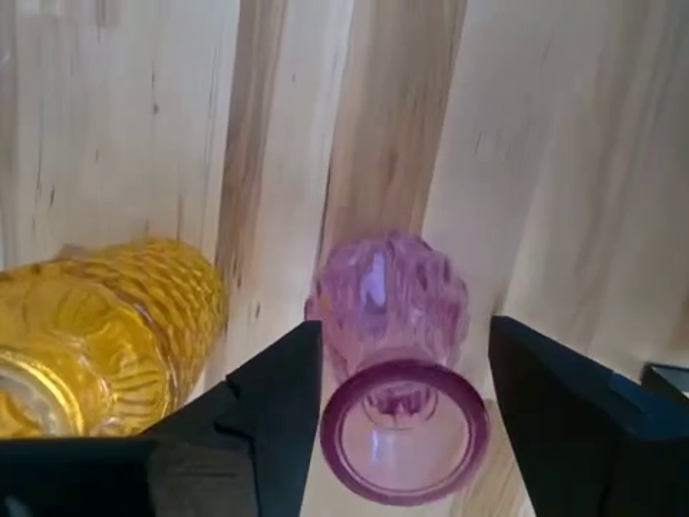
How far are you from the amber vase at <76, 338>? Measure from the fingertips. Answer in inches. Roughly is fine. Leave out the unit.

4

